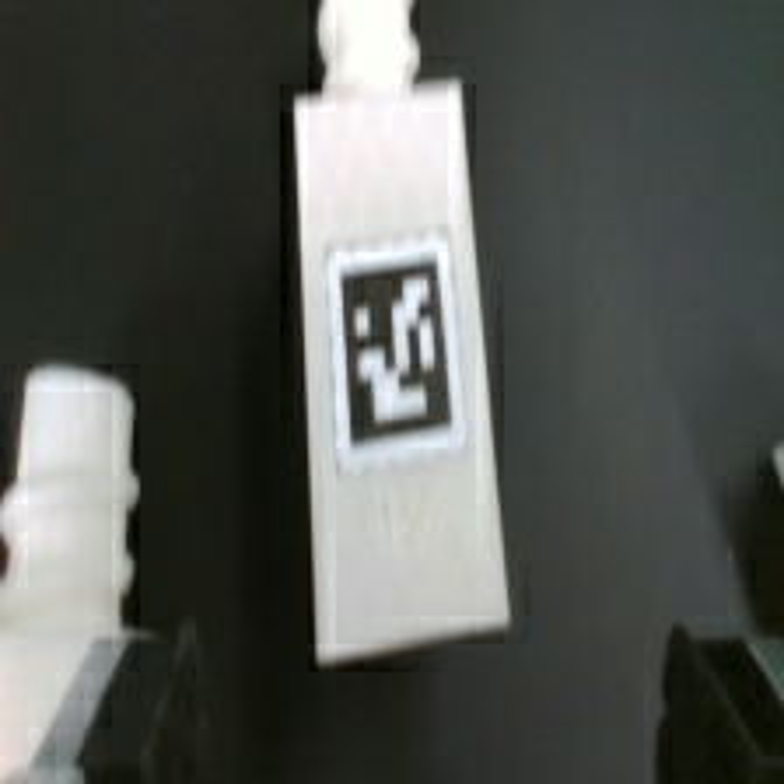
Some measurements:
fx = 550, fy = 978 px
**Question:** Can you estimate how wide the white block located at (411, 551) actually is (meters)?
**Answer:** Approximately 0.035 meters.

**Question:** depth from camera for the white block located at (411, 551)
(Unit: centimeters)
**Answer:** 10.2 centimeters or so.

